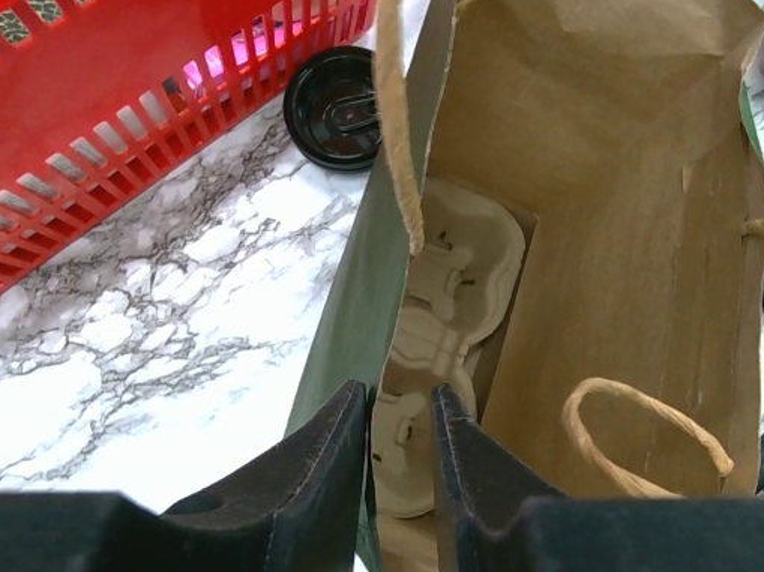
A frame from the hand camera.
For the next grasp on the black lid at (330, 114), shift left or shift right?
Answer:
left
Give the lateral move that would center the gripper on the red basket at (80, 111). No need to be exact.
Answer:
7 in to the left
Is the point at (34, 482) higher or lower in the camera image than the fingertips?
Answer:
lower
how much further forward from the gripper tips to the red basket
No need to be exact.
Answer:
approximately 8 in
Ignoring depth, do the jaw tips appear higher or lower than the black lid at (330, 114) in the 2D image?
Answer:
lower
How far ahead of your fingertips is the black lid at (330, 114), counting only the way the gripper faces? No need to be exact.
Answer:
approximately 12 in
